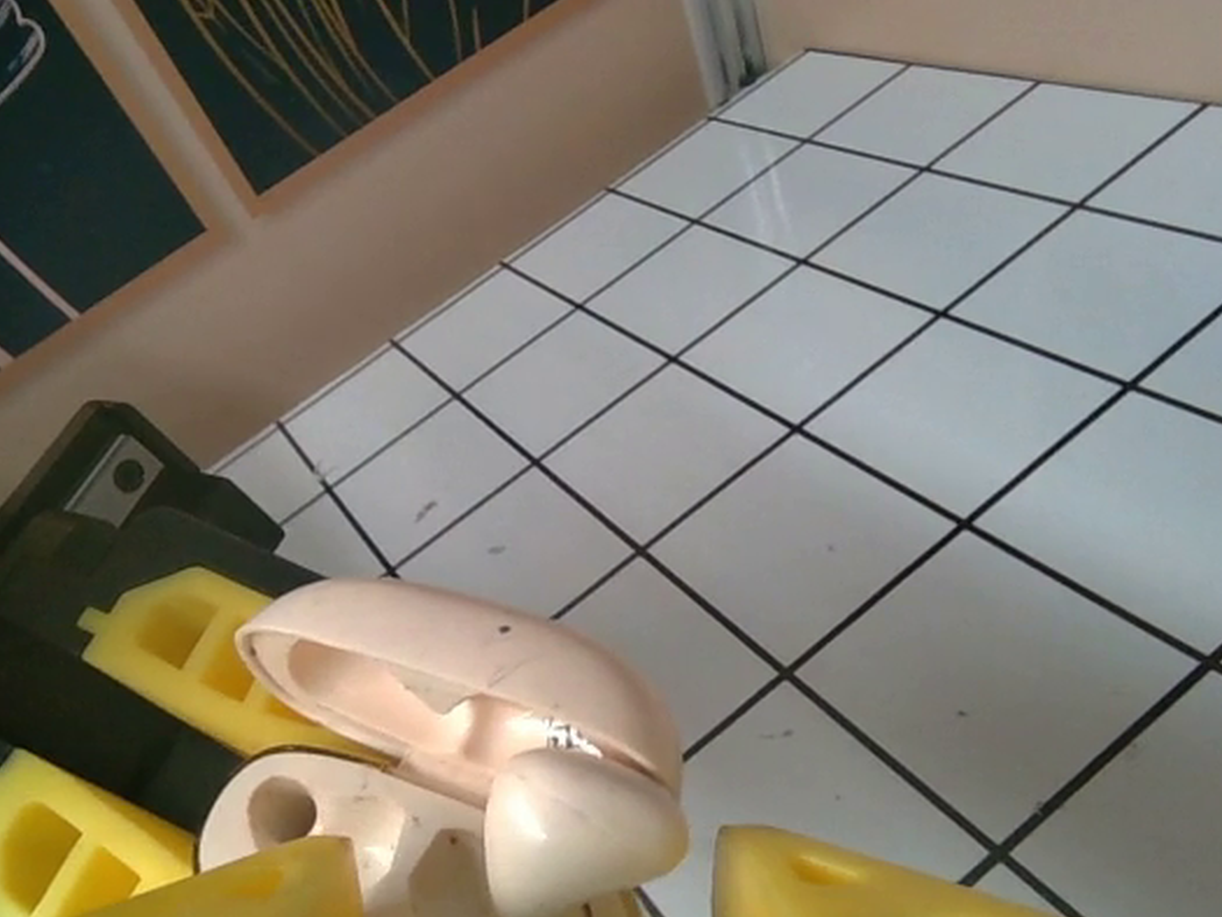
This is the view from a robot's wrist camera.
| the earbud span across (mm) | 18 |
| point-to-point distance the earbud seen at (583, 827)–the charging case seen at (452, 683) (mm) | 20 |
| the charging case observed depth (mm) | 93 |
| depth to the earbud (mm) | 81 |
